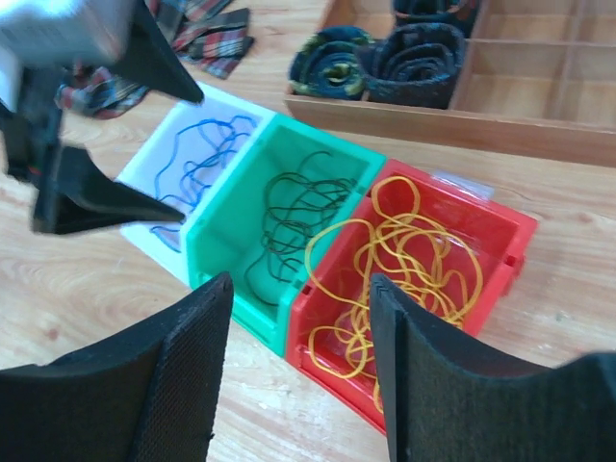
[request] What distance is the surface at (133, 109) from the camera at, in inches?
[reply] 23.1 inches.
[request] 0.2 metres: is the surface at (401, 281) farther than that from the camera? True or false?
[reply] True.
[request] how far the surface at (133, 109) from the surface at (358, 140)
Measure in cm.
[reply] 34.2 centimetres.
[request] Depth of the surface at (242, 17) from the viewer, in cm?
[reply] 57.4 centimetres.
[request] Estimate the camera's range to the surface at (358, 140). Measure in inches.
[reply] 17.3 inches.
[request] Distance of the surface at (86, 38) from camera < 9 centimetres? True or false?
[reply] False.
